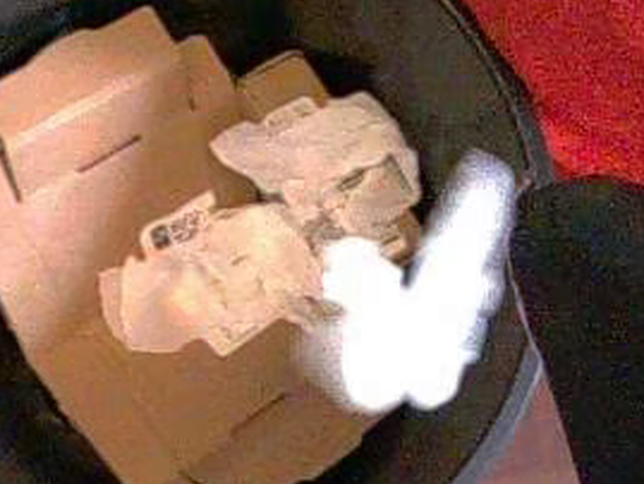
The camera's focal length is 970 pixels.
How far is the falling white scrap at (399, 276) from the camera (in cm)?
41.1
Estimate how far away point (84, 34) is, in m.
0.463
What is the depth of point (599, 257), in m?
0.085
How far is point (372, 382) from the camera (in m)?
0.426
